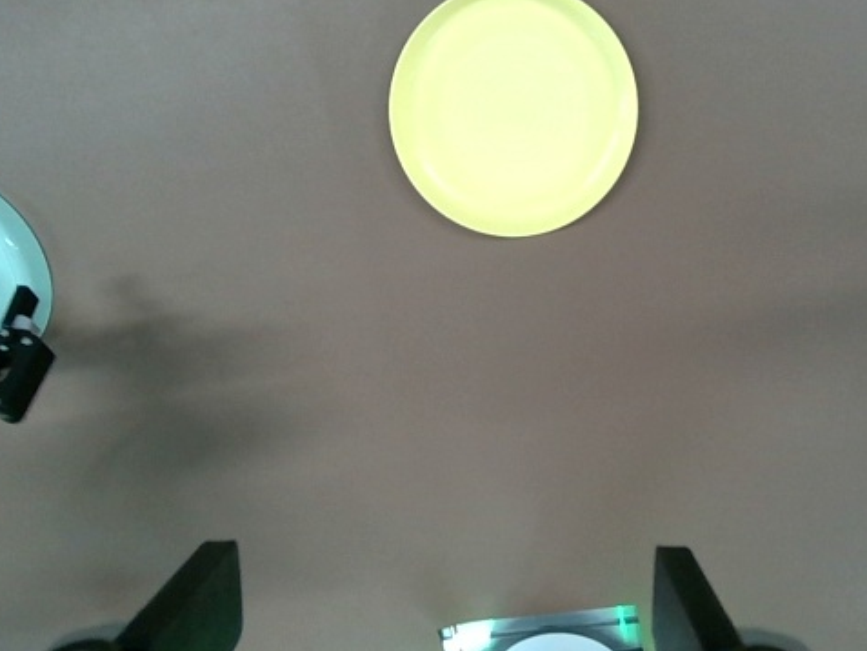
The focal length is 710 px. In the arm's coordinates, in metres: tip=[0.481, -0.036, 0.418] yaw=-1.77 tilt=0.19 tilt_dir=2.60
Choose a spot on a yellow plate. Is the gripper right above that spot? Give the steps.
Yellow plate: pixel (515, 108)
Going straight down, the gripper lands at: (514, 231)
Offset right in the image ≈ 0.000 m
Offset up in the image ≈ 0.094 m
Image right, in the arm's axes = (cos(yaw), sin(yaw)) = (cos(-1.77), sin(-1.77)) = (-0.198, -0.980)
Image up, in the arm's axes = (-sin(yaw), cos(yaw)) = (0.980, -0.198)
Move = offset right × image right + offset up × image up = 0.000 × (-0.198, -0.980) + 0.094 × (0.980, -0.198) = (0.092, -0.019) m
Goal = tip + move = (0.481, -0.036) + (0.092, -0.019) = (0.573, -0.055) m
Length of the move = √(0.092² + (-0.019)²) = 0.094 m
Lined up (within 0.02 m)? 0.094 ≥ 0.02, so no
